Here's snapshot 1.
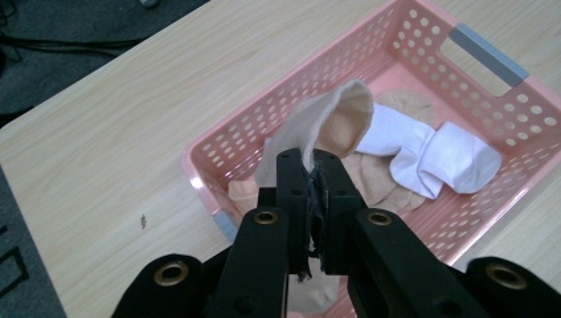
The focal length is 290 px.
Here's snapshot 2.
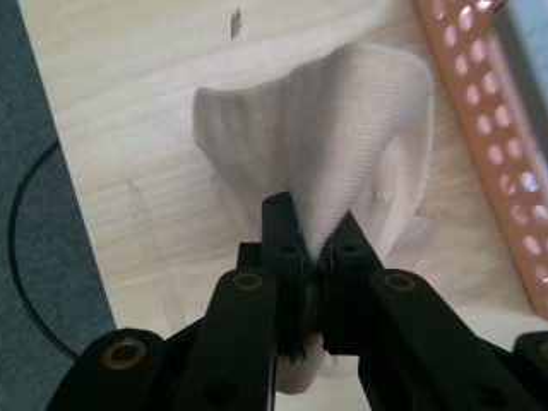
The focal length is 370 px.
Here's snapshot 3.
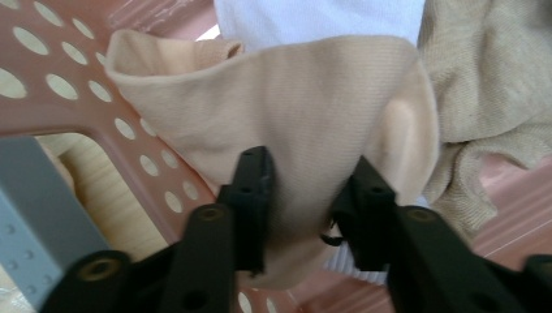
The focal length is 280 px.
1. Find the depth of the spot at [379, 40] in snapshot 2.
The depth is 20.1cm.
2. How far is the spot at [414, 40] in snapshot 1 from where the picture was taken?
About 32.5cm.
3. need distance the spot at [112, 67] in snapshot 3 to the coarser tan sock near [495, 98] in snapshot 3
They're about 14.3cm apart.
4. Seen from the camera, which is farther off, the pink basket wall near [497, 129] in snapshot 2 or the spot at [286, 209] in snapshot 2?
The pink basket wall near [497, 129] in snapshot 2, by depth.
